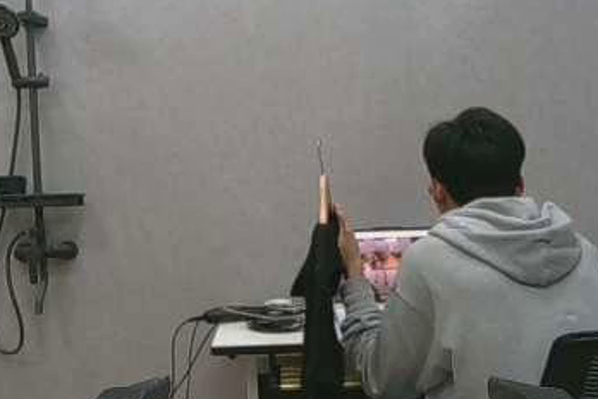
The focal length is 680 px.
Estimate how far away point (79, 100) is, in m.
2.184
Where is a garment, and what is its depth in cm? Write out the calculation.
Pixel: (502, 281)
Edge pixels: (373, 398), (584, 239)
Span in the image = sqrt((584 - 373)^2 + (398 - 239)^2) = 264 px
Physical span ≈ 49.2 cm
Depth = focal length * physical span / span in the image = 680 * 49.2 / 264 = 126.7 cm
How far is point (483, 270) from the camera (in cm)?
117.0
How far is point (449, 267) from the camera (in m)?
1.188
